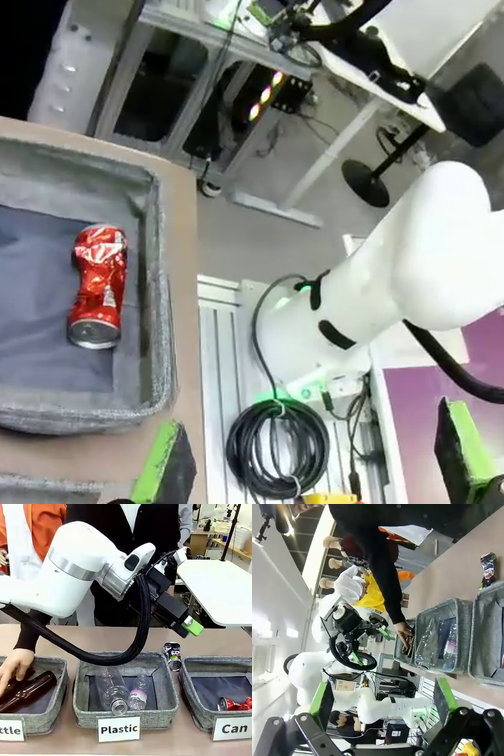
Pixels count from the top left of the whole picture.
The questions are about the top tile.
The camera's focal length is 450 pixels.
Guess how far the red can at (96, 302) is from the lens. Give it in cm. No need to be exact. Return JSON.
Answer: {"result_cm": 41}
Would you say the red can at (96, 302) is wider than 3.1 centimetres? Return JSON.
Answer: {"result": true}
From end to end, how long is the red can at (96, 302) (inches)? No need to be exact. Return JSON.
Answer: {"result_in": 5}
